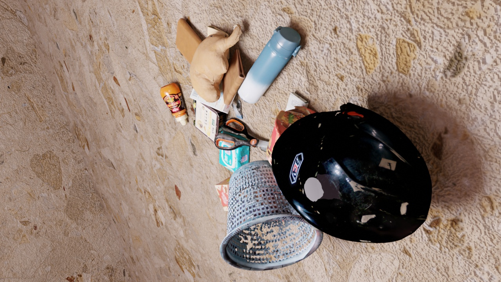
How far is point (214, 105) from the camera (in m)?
1.02
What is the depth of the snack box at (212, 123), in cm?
111.0
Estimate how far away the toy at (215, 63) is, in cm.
93.9
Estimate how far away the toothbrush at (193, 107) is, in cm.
118.4
